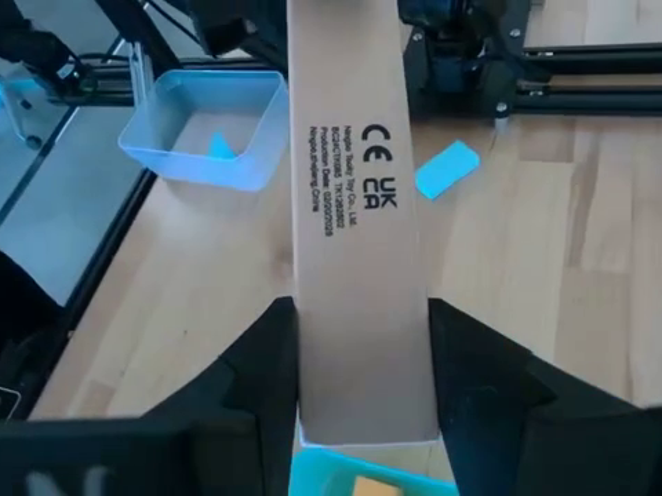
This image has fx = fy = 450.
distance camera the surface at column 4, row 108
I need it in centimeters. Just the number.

237.9

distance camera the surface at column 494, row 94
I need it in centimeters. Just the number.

44.9

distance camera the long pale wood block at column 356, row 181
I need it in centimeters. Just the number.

10.3

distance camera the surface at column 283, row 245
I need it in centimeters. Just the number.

46.3

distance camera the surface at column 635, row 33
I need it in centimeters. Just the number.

46.4

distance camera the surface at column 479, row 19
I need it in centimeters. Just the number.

40.5

